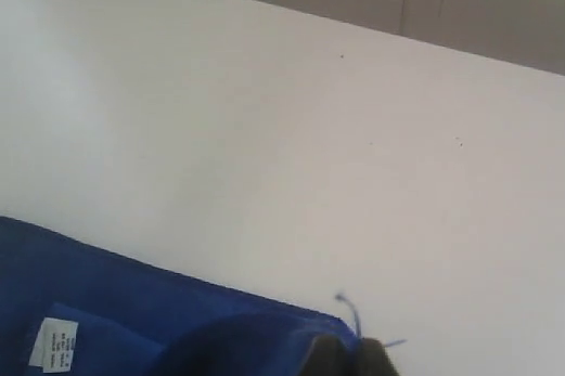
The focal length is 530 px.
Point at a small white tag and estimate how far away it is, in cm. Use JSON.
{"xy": [54, 347], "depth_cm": 29.8}
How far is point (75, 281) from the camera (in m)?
0.322
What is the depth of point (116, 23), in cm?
45.0
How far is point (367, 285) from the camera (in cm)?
32.1
